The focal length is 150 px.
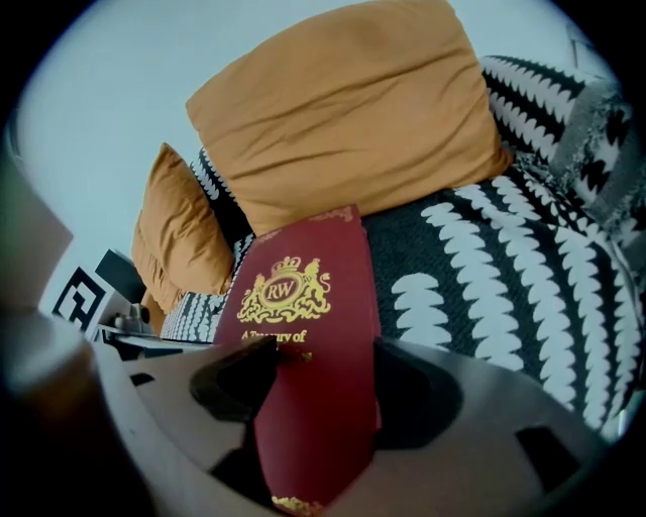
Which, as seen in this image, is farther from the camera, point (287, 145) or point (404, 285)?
point (287, 145)

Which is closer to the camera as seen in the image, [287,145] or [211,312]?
[287,145]

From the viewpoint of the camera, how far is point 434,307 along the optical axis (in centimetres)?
11.4

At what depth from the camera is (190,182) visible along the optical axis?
24.5cm

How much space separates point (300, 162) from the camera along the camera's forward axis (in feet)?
0.60

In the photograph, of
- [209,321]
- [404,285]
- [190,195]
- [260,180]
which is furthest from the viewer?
[209,321]

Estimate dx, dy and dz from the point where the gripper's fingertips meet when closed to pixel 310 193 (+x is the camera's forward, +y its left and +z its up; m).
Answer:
(0.096, 0.011, 0.151)

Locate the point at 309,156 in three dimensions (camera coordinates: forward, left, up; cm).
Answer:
(17.7, 1.8, 14.2)

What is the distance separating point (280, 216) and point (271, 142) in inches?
4.33

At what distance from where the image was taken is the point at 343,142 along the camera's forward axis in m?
0.16

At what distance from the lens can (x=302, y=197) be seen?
0.681 ft

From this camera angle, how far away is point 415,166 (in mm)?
160

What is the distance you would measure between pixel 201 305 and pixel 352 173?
49.5 cm

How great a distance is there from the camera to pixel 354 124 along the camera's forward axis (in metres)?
0.15

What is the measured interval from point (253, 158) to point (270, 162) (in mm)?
28

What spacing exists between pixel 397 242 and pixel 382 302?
0.07 m

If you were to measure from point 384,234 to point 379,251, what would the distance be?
0.089 feet

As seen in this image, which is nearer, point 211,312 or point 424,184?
point 424,184

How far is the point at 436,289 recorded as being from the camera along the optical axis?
4.79 inches

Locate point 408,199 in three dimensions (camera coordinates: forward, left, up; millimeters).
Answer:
(185, -117, 88)

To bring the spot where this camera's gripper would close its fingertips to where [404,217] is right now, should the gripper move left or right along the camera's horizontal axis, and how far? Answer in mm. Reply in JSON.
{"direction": "right", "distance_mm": 115}

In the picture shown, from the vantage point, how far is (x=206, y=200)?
291 millimetres

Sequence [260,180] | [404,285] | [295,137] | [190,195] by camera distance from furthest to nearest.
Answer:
[190,195] → [260,180] → [295,137] → [404,285]

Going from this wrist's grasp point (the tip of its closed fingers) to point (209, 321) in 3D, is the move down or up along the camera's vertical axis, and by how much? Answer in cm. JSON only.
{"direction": "down", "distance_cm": 8.6}

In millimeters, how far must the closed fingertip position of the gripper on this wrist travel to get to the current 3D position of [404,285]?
98

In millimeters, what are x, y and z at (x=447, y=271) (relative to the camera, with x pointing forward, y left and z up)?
(125, -122, -8)

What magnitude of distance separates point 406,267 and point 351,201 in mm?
114
